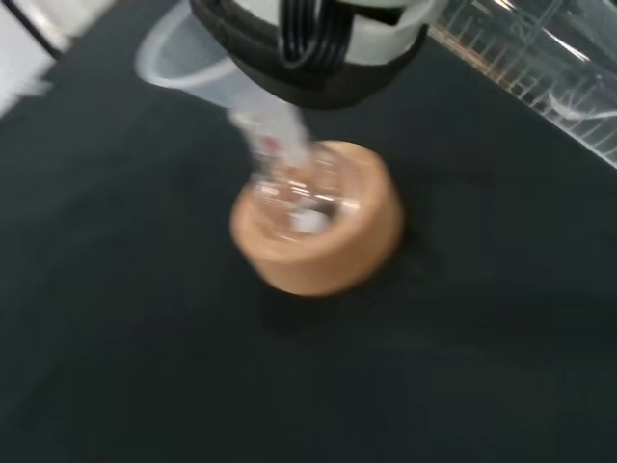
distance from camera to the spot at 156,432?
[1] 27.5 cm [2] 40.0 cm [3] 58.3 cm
1
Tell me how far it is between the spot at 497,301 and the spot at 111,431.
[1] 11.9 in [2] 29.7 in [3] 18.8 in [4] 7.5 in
4
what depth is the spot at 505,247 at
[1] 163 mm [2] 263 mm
2
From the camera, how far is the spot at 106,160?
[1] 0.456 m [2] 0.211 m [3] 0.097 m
1
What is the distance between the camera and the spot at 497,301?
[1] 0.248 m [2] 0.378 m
1
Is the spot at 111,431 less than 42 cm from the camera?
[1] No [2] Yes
2
